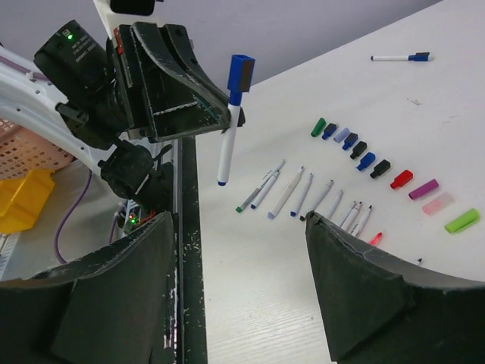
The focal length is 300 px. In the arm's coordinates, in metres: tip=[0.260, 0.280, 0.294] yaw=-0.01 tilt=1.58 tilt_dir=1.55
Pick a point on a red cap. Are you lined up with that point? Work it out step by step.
Red cap: pixel (406, 176)
Spot straight below the gripper: (325, 336)
Error right in the image ≈ 0.155 m
Error up in the image ≈ 0.195 m
Image right, in the arm's axes = (cos(yaw), sin(yaw)) = (cos(-0.01), sin(-0.01)) = (1.000, -0.010)
Image up, in the arm's axes = (-sin(yaw), cos(yaw)) = (0.010, 1.000)
Move = error right × image right + error up × image up = 0.155 × (1.000, -0.010) + 0.195 × (0.010, 1.000) = (0.157, 0.193) m
Goal = tip + move = (0.260, 0.280) + (0.157, 0.193) = (0.417, 0.473) m
Length of the move = √(0.157² + 0.193²) = 0.249 m
Lined up (within 0.02 m)? 0.249 ≥ 0.02, so no
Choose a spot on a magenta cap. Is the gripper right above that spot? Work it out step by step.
Magenta cap: pixel (432, 185)
Spot straight below the gripper: (325, 336)
Error right in the image ≈ 0.180 m
Error up in the image ≈ 0.170 m
Image right, in the arm's axes = (cos(yaw), sin(yaw)) = (cos(-0.01), sin(-0.01)) = (1.000, -0.010)
Image up, in the arm's axes = (-sin(yaw), cos(yaw)) = (0.010, 1.000)
Move = error right × image right + error up × image up = 0.180 × (1.000, -0.010) + 0.170 × (0.010, 1.000) = (0.182, 0.168) m
Goal = tip + move = (0.260, 0.280) + (0.182, 0.168) = (0.442, 0.448) m
Length of the move = √(0.182² + 0.168²) = 0.248 m
Lined up (within 0.02 m)? 0.248 ≥ 0.02, so no
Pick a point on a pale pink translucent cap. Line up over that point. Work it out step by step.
Pale pink translucent cap: pixel (445, 199)
Spot straight below the gripper: (325, 336)
Error right in the image ≈ 0.188 m
Error up in the image ≈ 0.148 m
Image right, in the arm's axes = (cos(yaw), sin(yaw)) = (cos(-0.01), sin(-0.01)) = (1.000, -0.010)
Image up, in the arm's axes = (-sin(yaw), cos(yaw)) = (0.010, 1.000)
Move = error right × image right + error up × image up = 0.188 × (1.000, -0.010) + 0.148 × (0.010, 1.000) = (0.189, 0.146) m
Goal = tip + move = (0.260, 0.280) + (0.189, 0.146) = (0.449, 0.426) m
Length of the move = √(0.189² + 0.146²) = 0.239 m
Lined up already (within 0.02 m)? 0.239 ≥ 0.02, so no
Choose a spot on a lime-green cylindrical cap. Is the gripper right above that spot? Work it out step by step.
Lime-green cylindrical cap: pixel (470, 216)
Spot straight below the gripper: (325, 336)
Error right in the image ≈ 0.204 m
Error up in the image ≈ 0.115 m
Image right, in the arm's axes = (cos(yaw), sin(yaw)) = (cos(-0.01), sin(-0.01)) = (1.000, -0.010)
Image up, in the arm's axes = (-sin(yaw), cos(yaw)) = (0.010, 1.000)
Move = error right × image right + error up × image up = 0.204 × (1.000, -0.010) + 0.115 × (0.010, 1.000) = (0.205, 0.113) m
Goal = tip + move = (0.260, 0.280) + (0.205, 0.113) = (0.465, 0.393) m
Length of the move = √(0.205² + 0.113²) = 0.234 m
Lined up (within 0.02 m)? 0.234 ≥ 0.02, so no
